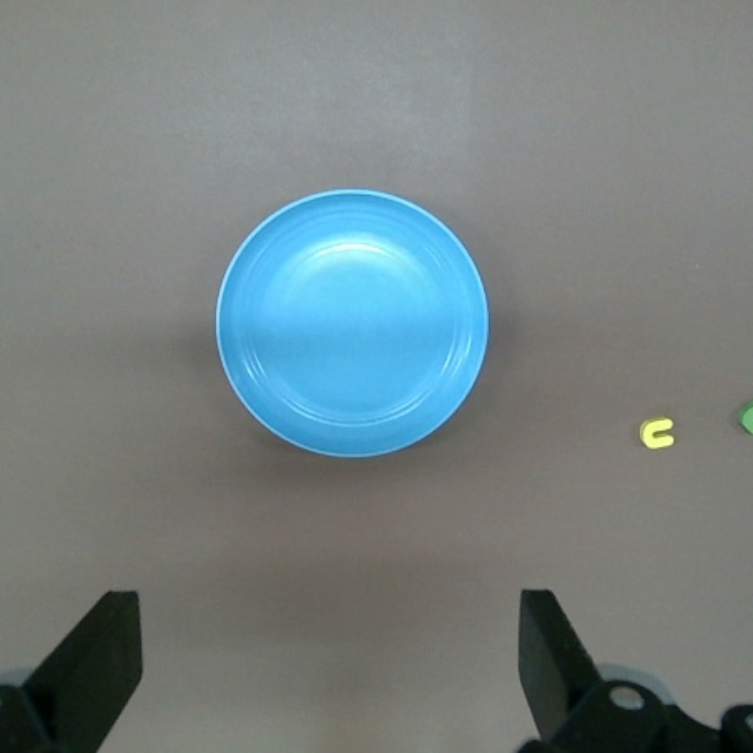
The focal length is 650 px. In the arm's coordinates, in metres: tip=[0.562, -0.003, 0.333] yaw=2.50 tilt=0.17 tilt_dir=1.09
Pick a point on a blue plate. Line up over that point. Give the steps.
Blue plate: at (353, 321)
Where the gripper would land: (345, 332)
Error right in the picture ≈ 0.006 m
Error up in the picture ≈ 0.008 m
Picture right, in the arm's axes = (cos(yaw), sin(yaw)) = (cos(2.50), sin(2.50)) = (-0.801, 0.598)
Picture up, in the arm's axes = (-sin(yaw), cos(yaw)) = (-0.598, -0.801)
Move = error right · picture right + error up · picture up = 0.006 · (-0.801, 0.598) + 0.008 · (-0.598, -0.801) = (-0.010, -0.003) m
Goal = tip + move = (0.562, -0.003) + (-0.010, -0.003) = (0.552, -0.006) m
Distance to move = √((-0.010)² + (-0.003)²) = 0.010 m
Lined up already (within 0.02 m)? 0.010 < 0.02, so yes
